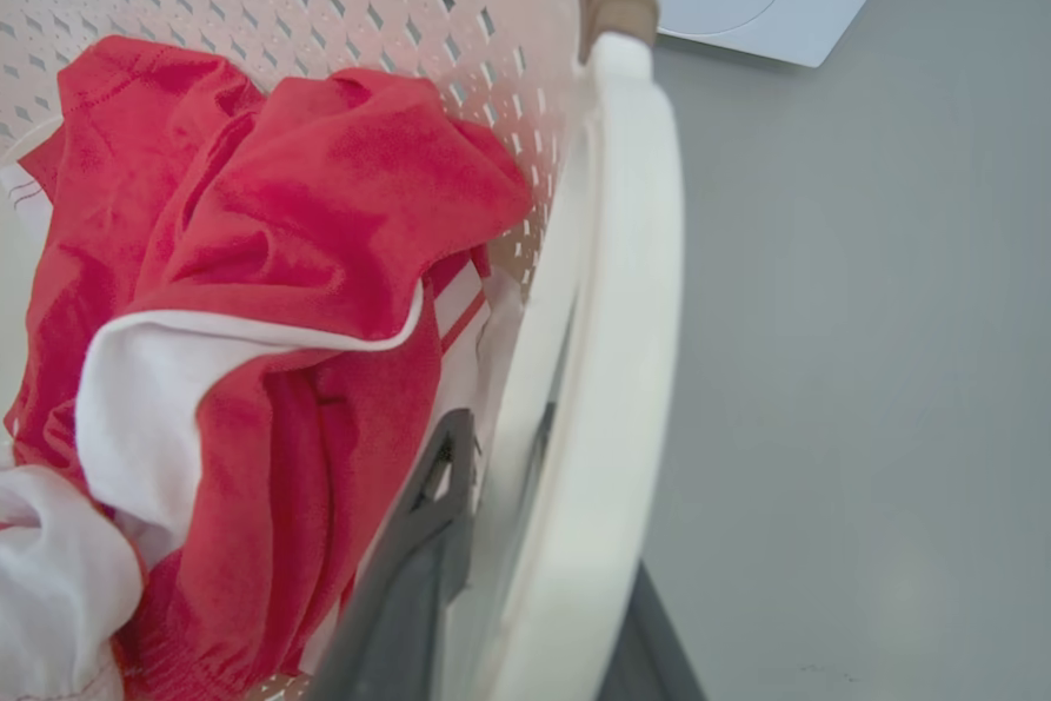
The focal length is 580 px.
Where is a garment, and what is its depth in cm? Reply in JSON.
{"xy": [266, 280], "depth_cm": 12.8}
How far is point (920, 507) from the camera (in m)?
0.199
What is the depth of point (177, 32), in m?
0.183
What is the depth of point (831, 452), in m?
0.205
